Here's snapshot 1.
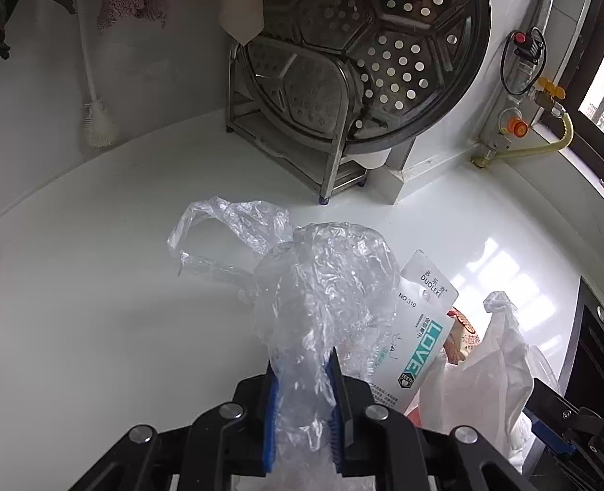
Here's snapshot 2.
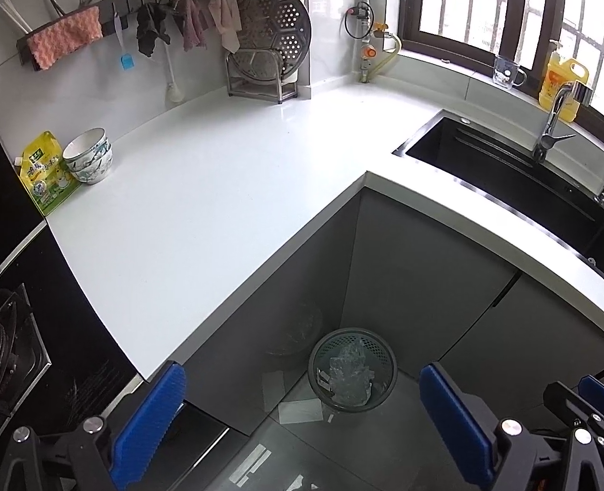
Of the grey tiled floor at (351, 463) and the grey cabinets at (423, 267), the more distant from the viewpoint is the grey tiled floor.
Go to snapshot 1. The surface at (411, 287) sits 188 mm from the camera.
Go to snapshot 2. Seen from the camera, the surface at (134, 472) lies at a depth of 54 mm.
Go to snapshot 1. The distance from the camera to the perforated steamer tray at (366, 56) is 233 mm.
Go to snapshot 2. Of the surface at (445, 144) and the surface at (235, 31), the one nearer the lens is the surface at (235, 31).
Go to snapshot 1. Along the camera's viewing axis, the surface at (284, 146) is 366 mm out.
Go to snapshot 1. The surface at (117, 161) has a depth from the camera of 333 mm.
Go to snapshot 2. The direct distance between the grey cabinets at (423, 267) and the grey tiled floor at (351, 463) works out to 726 mm.
